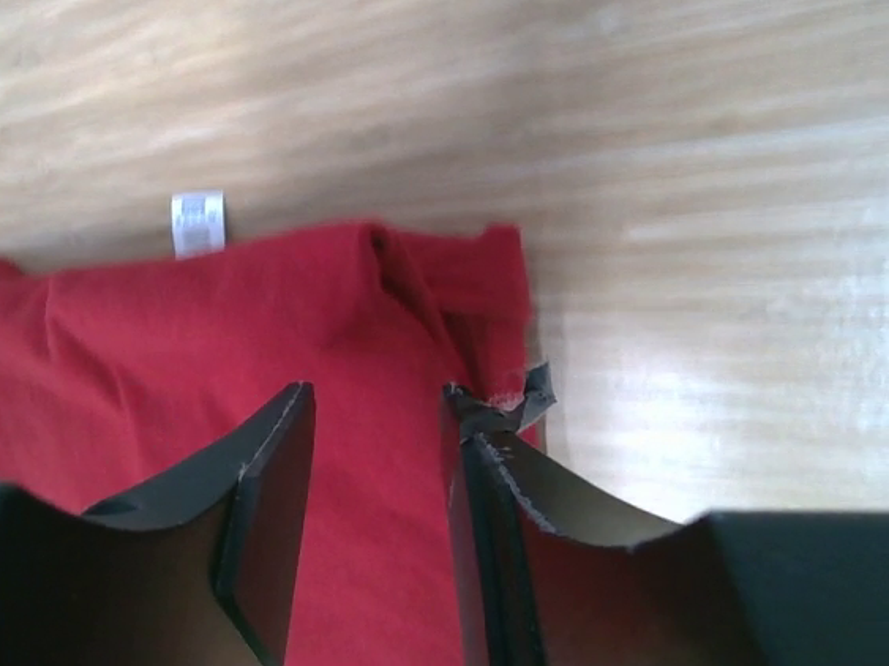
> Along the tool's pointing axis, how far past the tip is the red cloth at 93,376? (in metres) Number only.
0.048
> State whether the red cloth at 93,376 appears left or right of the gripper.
left
